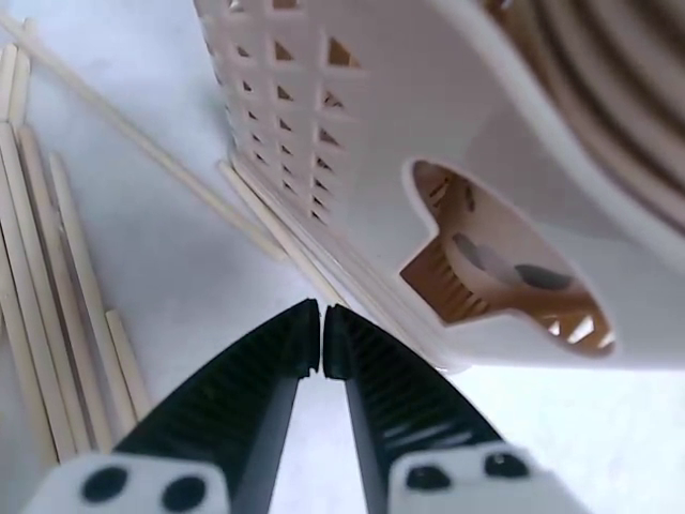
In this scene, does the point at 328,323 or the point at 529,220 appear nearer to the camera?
the point at 529,220

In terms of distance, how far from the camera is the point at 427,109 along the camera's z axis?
0.079 metres

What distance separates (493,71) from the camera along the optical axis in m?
0.062

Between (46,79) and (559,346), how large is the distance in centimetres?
23.3

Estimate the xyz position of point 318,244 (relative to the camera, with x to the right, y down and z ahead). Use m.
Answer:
(-0.014, -0.006, 0.207)

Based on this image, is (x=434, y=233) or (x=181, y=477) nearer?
(x=181, y=477)

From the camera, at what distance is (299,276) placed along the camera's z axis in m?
0.206

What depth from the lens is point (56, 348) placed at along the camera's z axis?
18.3 centimetres

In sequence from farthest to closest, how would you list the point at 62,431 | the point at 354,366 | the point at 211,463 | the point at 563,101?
the point at 62,431, the point at 354,366, the point at 211,463, the point at 563,101

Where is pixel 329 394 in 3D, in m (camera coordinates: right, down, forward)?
(-0.009, 0.055, 0.194)

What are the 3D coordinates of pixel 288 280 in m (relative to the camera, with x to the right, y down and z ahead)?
(-0.027, 0.010, 0.205)

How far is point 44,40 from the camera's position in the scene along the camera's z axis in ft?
0.725

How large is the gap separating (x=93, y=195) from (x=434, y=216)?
158 mm

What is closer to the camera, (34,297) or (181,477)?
(181,477)

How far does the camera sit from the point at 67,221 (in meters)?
0.196

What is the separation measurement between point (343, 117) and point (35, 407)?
161 millimetres

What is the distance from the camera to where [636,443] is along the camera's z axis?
0.207 metres

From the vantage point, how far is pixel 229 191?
0.213 meters

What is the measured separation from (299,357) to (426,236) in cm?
4.3

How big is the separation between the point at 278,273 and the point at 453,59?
150 mm

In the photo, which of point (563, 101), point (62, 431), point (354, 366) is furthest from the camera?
point (62, 431)

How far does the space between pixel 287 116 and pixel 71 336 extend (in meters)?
0.125

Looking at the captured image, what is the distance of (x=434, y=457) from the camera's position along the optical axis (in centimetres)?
8.1
